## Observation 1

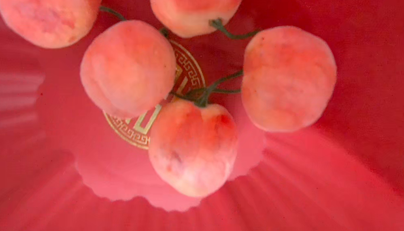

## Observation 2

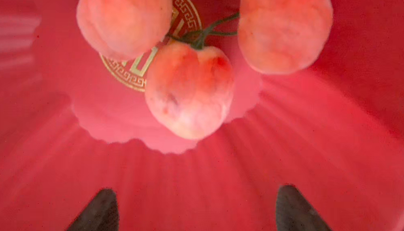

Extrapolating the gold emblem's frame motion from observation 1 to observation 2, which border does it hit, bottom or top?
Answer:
Top.
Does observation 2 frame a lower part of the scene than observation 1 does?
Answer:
Yes.
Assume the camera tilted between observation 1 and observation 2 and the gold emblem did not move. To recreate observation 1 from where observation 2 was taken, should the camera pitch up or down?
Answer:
Up.
